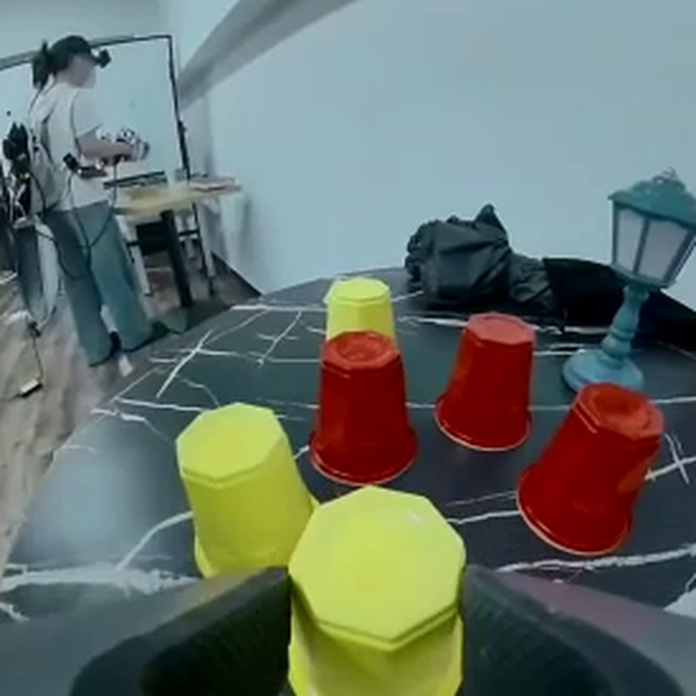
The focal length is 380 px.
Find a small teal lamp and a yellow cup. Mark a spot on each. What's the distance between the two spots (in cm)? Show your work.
Small teal lamp: pixel (661, 223), depth ~ 21.8 cm
Yellow cup: pixel (358, 304), depth ~ 28.7 cm
Offset in the image plane ~ 21.9 cm
Depth offset = 28.7 - 21.8 = 6.9 cm
Total distance = sqrt(offset in the image plane**2 + depth offset**2) = sqrt(21.9**2 + 6.9**2) = 23.0 cm
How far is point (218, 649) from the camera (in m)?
0.067
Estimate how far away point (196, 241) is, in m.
2.737
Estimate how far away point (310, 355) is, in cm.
36.6
